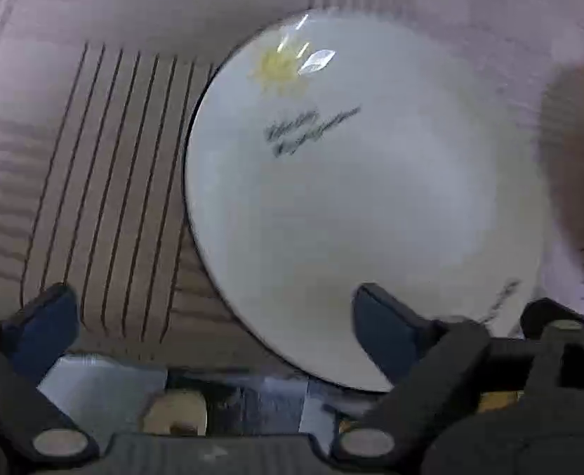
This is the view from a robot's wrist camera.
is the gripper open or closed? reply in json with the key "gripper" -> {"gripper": "open"}
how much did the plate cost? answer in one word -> unknown
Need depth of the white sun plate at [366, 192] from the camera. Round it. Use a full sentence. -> Along the camera's viewing axis, the white sun plate at [366, 192] is 29 cm out.
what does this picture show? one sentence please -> a gripper's dark fingers are at the bottom of the view, near a big round white plate with a yellow sun design and dark writing, lying on a surface with dark stripes on the left.
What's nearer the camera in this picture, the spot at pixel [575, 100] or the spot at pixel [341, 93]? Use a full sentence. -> The spot at pixel [575, 100] and the spot at pixel [341, 93] differ in depth, and the closer of them is the spot at pixel [341, 93].
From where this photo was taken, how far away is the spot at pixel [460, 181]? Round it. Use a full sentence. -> Relative to the camera, the spot at pixel [460, 181] sits at a depth of 30 cm.
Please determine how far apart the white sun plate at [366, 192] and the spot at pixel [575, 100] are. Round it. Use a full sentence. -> Measured in 3D, the distance from the white sun plate at [366, 192] to the spot at pixel [575, 100] is 21 cm.
